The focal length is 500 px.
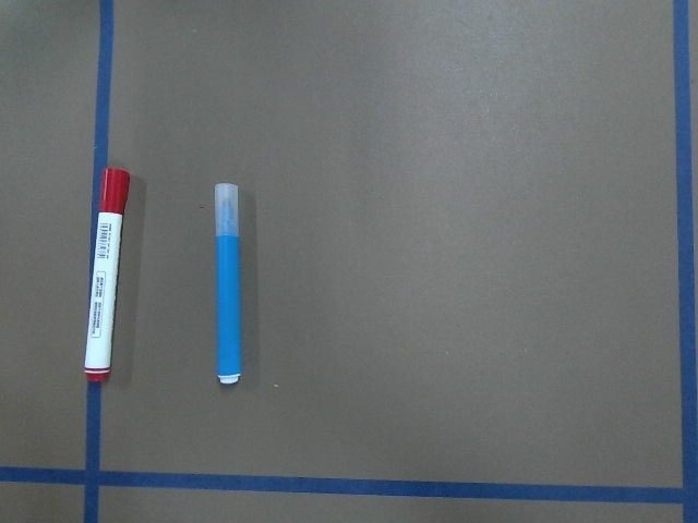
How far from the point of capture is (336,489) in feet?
1.094

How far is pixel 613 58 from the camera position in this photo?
0.340 m

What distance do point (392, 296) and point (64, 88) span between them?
0.280m

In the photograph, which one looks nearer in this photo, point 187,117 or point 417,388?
point 417,388

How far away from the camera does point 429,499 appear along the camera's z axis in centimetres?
32.9

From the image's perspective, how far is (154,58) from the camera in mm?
361

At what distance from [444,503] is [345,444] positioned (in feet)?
0.246

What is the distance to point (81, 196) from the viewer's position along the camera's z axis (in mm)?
358

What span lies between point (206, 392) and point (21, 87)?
0.261m

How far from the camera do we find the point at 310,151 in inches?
13.76

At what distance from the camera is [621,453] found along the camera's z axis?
12.73 inches

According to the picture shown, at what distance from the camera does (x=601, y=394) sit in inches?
12.86

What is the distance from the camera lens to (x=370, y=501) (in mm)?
332

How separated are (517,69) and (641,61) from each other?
0.272 ft

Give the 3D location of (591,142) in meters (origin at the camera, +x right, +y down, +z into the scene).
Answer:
(0.163, -0.079, 0.338)

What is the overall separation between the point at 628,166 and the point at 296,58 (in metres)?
0.238

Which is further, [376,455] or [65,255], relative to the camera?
[65,255]

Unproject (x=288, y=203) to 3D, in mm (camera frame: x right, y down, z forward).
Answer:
(-42, -39, 348)

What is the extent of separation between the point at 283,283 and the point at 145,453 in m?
0.149

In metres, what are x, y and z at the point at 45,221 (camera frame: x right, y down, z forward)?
(-0.217, -0.027, 0.359)

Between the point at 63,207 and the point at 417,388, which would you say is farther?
the point at 63,207
